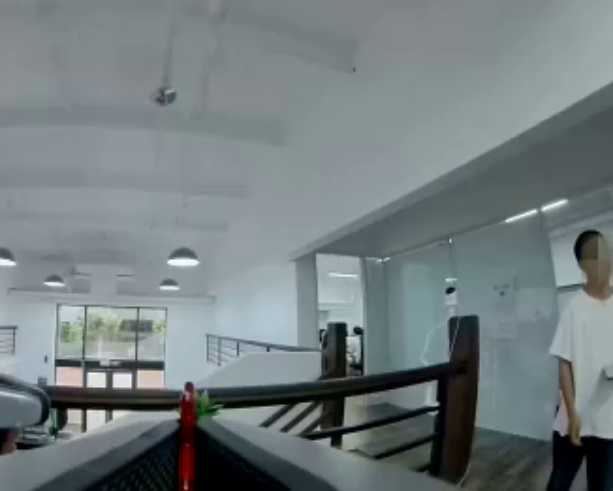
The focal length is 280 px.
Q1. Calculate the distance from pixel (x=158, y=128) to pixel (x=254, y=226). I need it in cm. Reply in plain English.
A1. Straight-line distance, pixel (x=158, y=128) to pixel (x=254, y=226): 231.8cm.

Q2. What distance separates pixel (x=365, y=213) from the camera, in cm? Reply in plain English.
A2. From the viewpoint of this photo, pixel (x=365, y=213) is 274.7cm away.

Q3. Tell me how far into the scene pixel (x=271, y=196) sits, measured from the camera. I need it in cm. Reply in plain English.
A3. Looking through the camera, pixel (x=271, y=196) is about 442.5cm away.

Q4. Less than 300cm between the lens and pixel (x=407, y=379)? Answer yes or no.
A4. Yes.

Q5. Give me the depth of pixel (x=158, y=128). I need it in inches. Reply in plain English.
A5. The range from the camera to pixel (x=158, y=128) is 124.2in.

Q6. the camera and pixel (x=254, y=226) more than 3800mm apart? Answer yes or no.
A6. Yes.

